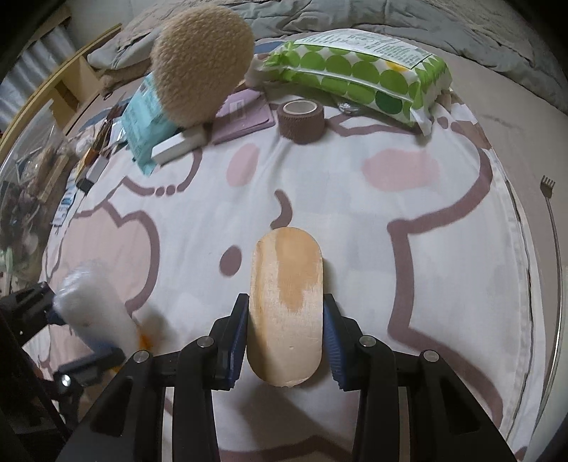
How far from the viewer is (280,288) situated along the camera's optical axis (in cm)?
10.7

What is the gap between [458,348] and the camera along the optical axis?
3.41 inches

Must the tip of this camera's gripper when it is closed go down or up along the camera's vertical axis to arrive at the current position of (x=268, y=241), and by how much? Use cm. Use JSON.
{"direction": "up", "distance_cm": 3.8}

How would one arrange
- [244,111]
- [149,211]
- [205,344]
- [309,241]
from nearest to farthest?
[205,344] → [309,241] → [149,211] → [244,111]

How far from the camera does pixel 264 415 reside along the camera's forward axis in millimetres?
102

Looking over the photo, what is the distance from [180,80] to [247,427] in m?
0.273

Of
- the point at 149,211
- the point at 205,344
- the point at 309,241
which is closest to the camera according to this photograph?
the point at 205,344

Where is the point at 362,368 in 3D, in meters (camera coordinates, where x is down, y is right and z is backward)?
(0.046, 0.028, -0.068)

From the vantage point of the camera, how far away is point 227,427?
0.101m

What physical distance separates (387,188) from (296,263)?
0.087 meters

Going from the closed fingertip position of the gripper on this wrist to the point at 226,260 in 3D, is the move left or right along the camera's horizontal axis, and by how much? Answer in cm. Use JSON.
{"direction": "left", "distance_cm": 4.3}

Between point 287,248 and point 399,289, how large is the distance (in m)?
0.069

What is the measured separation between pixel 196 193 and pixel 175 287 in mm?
84

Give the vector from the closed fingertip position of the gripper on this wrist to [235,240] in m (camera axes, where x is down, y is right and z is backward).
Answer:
(-0.040, -0.037, -0.023)

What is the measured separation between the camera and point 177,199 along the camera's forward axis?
0.598 ft

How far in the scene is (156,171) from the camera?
0.210 m

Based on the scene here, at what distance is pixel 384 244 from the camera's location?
127 mm

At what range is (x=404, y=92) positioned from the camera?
0.414 feet

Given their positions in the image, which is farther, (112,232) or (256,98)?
(256,98)

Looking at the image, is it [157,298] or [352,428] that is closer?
[352,428]

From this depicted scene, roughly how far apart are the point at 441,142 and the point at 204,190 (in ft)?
0.662

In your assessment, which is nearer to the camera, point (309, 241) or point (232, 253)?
point (309, 241)

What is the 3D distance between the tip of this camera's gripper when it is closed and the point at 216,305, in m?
0.048

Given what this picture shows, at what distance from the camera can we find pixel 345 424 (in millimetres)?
91

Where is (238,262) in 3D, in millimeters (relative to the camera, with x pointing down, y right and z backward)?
(12, -32, -145)

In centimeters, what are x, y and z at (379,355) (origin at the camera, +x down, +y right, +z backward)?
(4.1, 3.5, -7.0)

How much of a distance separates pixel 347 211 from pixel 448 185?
7.8 centimetres
